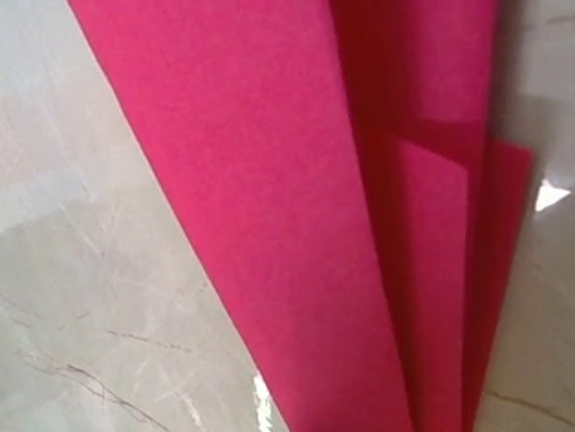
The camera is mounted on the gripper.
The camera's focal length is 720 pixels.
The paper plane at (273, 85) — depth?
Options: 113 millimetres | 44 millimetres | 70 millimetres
70 millimetres
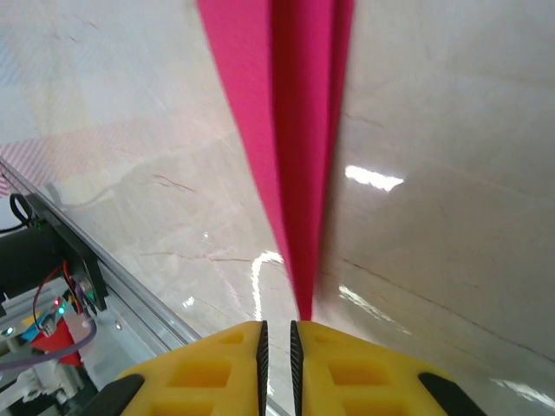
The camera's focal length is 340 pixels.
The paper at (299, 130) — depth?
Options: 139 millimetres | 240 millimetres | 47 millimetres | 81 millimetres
81 millimetres
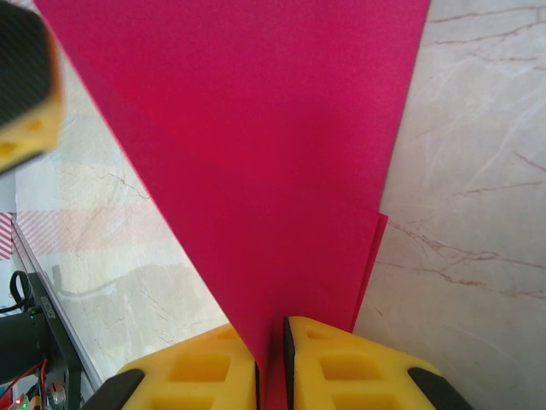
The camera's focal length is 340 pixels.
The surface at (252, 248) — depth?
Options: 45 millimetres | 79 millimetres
79 millimetres
